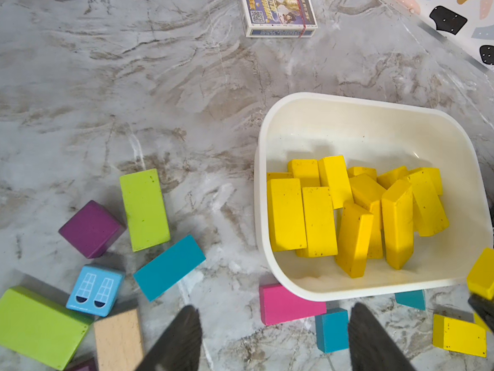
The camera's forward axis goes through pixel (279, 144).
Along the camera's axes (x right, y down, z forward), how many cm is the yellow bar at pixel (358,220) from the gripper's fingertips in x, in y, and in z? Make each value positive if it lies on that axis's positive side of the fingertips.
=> (7.3, 0.2, 15.9)
